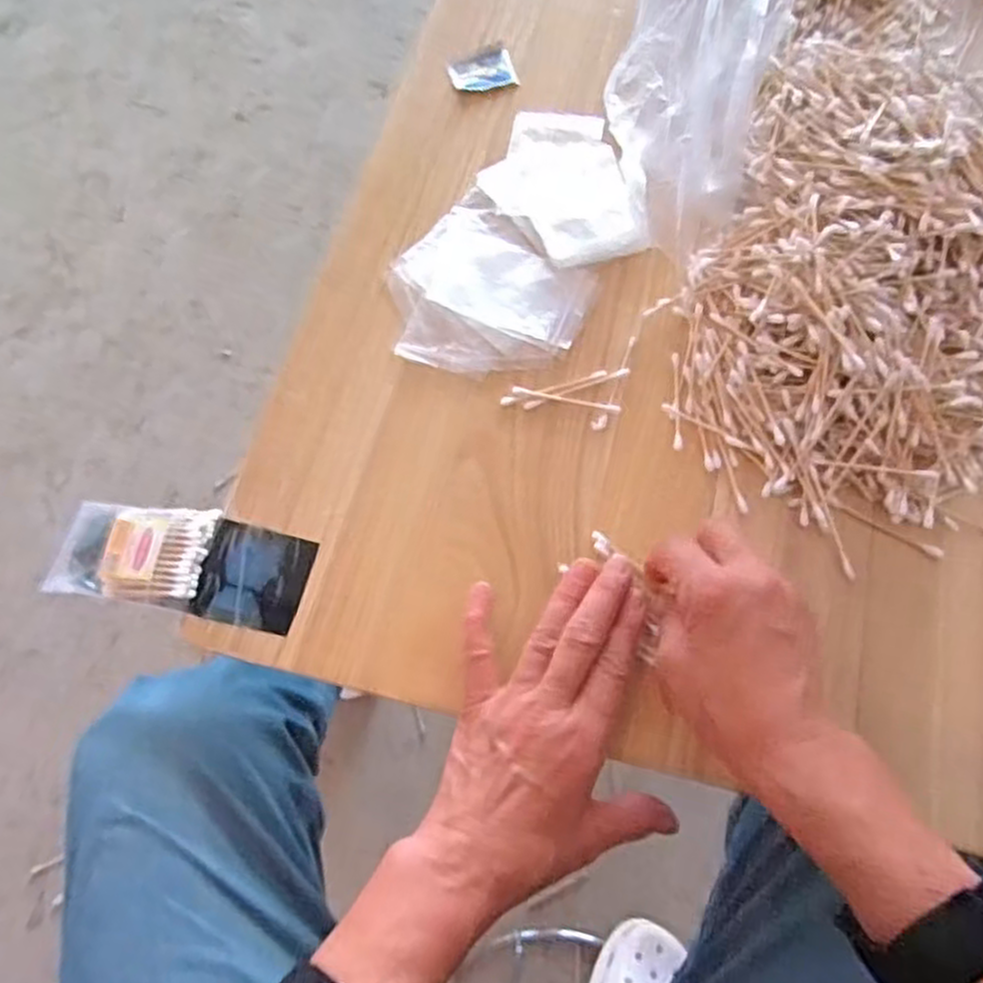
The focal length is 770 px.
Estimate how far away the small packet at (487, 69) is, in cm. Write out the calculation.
Edge pixels: (450, 83), (512, 63)
Physical size ~ 5.3 cm
Size in the image = sqrt((512 - 450)**2 + (83 - 63)**2) = 65 px
Distance = focal length * physical size / size in the image = 770 * 5.3 / 65 = 62.8 cm
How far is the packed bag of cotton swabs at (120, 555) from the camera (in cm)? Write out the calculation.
Edge pixels: (41, 590), (221, 513)
Physical size ~ 12.5 cm
Size in the image = sqrt((221 - 41)**2 + (590 - 513)**2) = 196 px
Distance = focal length * physical size / size in the image = 770 * 12.5 / 196 = 49.1 cm
